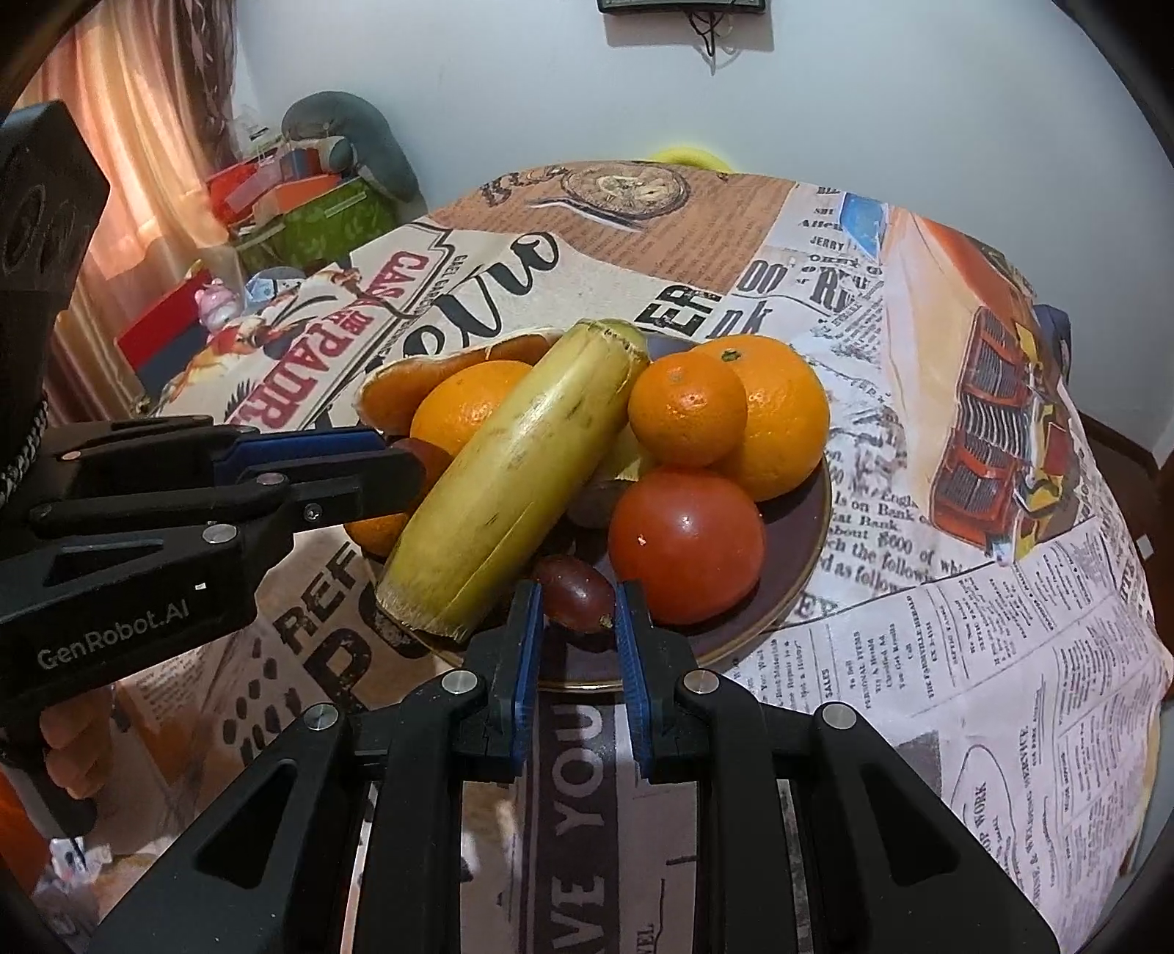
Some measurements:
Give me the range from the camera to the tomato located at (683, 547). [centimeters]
The tomato located at (683, 547) sits about 11.6 centimeters away.
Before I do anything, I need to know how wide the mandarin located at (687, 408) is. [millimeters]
Approximately 34 millimeters.
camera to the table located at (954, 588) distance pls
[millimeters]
Roughly 129 millimeters from the viewpoint.
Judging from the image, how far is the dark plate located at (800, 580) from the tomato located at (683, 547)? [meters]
0.047 meters
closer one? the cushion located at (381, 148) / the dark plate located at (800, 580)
The closer one is the dark plate.
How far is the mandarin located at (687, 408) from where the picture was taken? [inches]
Roughly 4.6 inches.
